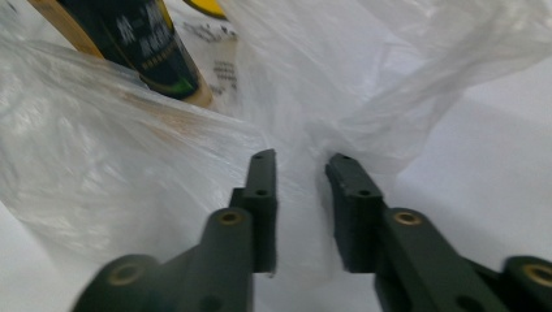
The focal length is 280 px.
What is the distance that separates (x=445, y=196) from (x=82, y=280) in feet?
0.64

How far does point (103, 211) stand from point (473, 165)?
0.21 metres

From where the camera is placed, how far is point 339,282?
11.9 cm

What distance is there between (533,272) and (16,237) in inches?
9.33

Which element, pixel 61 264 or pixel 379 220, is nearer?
pixel 379 220

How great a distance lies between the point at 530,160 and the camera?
154 millimetres

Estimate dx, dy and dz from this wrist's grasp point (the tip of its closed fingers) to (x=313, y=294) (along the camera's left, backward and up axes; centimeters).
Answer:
(-0.7, -0.7, -5.2)

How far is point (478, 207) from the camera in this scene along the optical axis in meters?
0.14

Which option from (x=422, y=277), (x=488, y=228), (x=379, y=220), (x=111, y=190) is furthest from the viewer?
(x=111, y=190)

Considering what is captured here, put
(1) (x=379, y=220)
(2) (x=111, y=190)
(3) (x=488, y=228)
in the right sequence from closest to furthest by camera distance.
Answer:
1. (1) (x=379, y=220)
2. (3) (x=488, y=228)
3. (2) (x=111, y=190)

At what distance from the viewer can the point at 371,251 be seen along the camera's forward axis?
7.5 cm

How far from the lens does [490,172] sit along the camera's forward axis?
15.3 centimetres

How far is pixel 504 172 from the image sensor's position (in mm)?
152

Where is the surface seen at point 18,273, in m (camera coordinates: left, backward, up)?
(0.141, -0.155, -0.065)

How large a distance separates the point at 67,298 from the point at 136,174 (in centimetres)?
7.0

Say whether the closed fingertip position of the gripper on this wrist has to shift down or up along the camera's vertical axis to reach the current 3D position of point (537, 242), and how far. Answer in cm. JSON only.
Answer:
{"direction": "down", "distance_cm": 3.4}

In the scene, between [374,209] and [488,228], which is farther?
[488,228]

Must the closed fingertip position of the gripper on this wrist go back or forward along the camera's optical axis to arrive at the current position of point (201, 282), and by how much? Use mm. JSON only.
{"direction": "back", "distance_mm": 62}

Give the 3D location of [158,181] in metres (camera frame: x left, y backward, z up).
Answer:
(0.069, -0.166, -0.015)

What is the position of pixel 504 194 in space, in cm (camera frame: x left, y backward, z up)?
(-11.8, -14.5, -2.0)

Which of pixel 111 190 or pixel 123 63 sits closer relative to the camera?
pixel 123 63

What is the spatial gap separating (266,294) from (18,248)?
0.496 feet

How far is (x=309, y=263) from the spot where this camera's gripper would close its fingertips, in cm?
4.1

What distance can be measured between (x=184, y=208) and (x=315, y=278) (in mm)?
81

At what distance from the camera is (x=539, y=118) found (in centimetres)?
16.9

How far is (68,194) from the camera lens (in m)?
0.17

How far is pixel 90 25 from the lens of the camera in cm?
12.3
